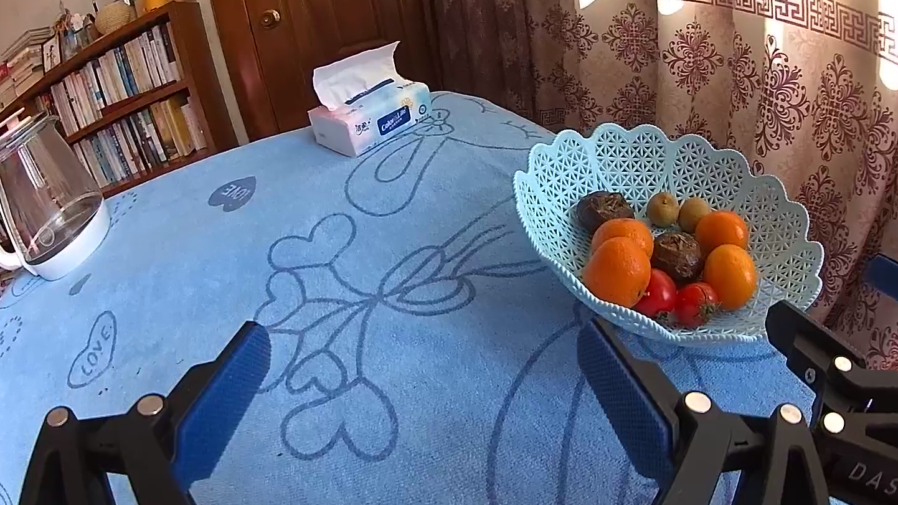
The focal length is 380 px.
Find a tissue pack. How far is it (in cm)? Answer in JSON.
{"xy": [370, 104], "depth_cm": 41.9}
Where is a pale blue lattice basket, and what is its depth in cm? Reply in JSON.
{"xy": [639, 163], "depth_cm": 27.8}
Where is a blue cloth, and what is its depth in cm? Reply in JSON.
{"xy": [425, 416], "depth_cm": 16.9}
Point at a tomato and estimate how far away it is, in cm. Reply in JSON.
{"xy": [695, 301], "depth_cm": 16.6}
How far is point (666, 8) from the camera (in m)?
0.441
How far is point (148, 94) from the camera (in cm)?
98.9
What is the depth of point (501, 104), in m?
1.076
